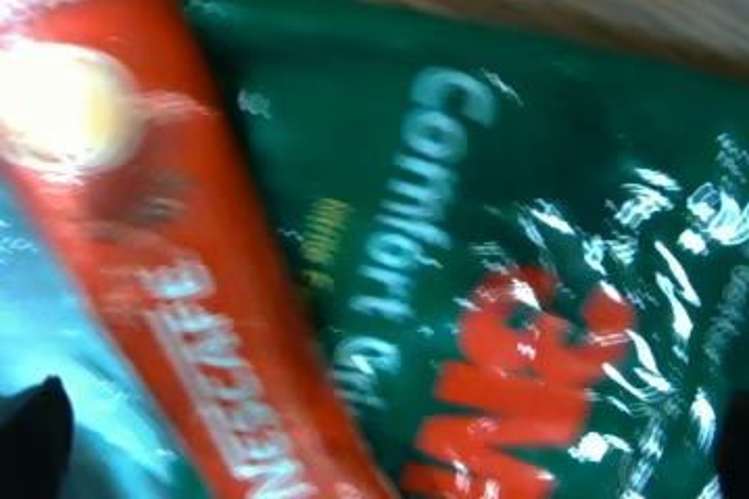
Q1. Which side of the fingers is the packet @ (514,176) on, and how far over in cm?
A1. 2.0 to the right

Q2. Robot, how far forward along the tool axis is the packet @ (514,176) from your fingertips in cm?
A2. 3.0

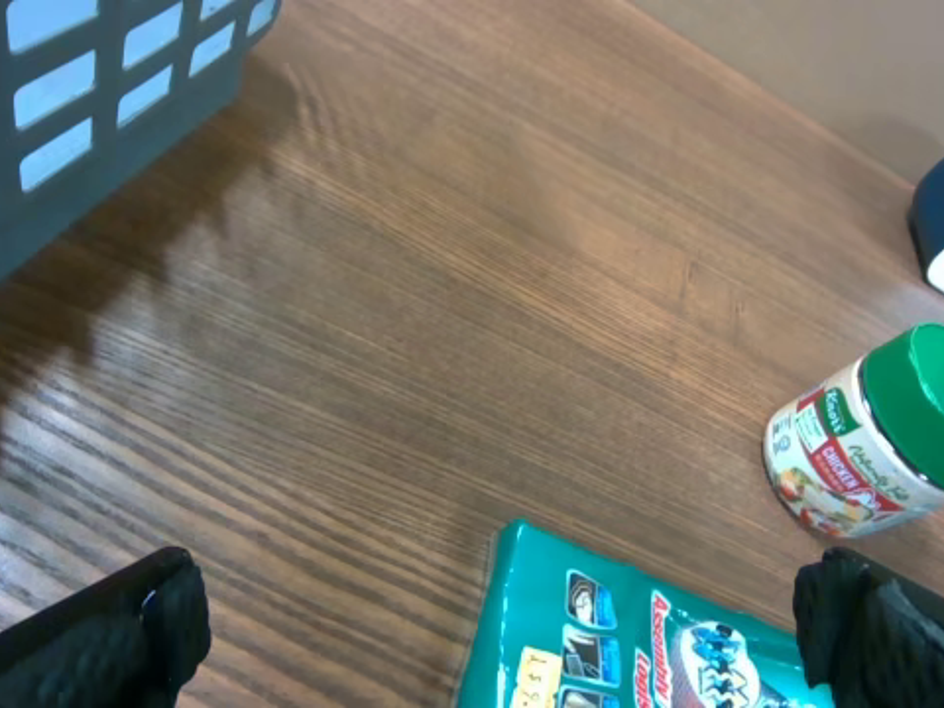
Q3. Which side of the fingers is the green packet @ (598,638) on, and how far over in cm?
A3. 2.8 to the right

Q4. Robot, how far forward along the tool axis is the jar @ (909,433) from your fingertips in cm?
A4. 12.7

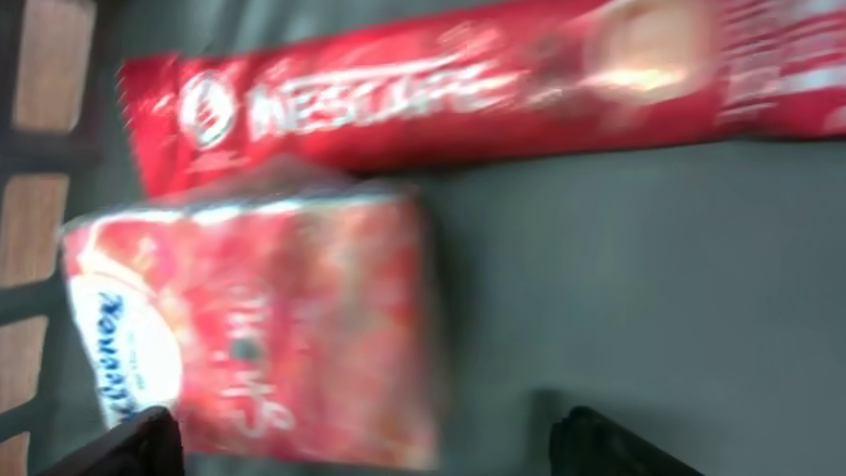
Q5. Which side of the fingers is the red-and-white packet @ (244,281) on, and how far over in cm?
A5. 2.3 to the left

Q6. Robot, how far forward along the tool axis is the red-and-white packet @ (244,281) from your fingertips in cm?
A6. 0.8

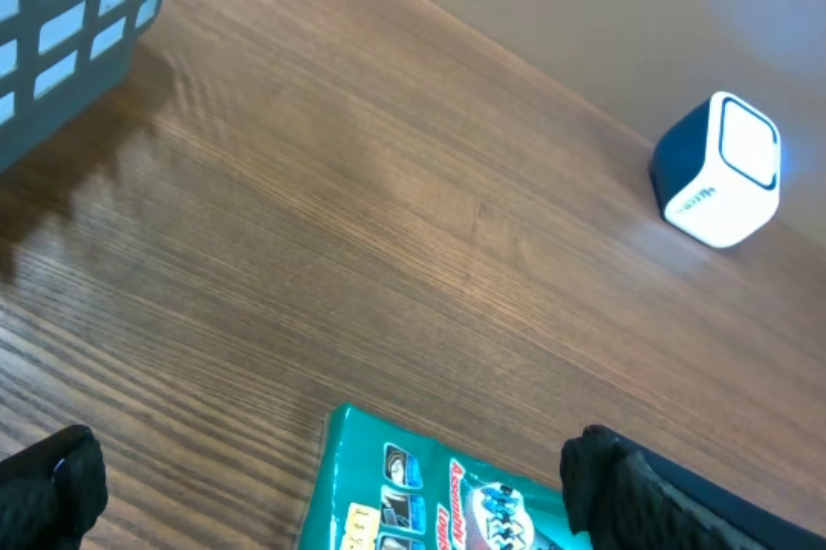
Q7. Which side of the fingers is the green packet @ (409,495) on, and how far over in cm?
A7. 2.8 to the right

Q8. Robot, how far forward along the tool axis is the green packet @ (409,495) from your fingertips in cm?
A8. 6.6

